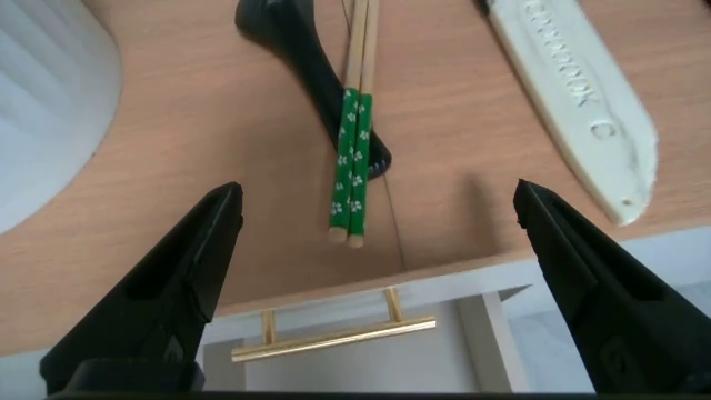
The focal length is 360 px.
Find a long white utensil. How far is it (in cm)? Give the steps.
Pixel: (578, 100)
Endpoints: (542, 121), (622, 74)
Size in the image = √((622 − 542)² + (121 − 74)²) = 93 px
Actual size ≈ 4.7 cm
Distance = focal length × actual size / size in the image = 360 × 4.7 / 93 = 18.2 cm
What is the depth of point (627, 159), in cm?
16.2
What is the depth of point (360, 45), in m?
0.208
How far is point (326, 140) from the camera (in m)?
0.188
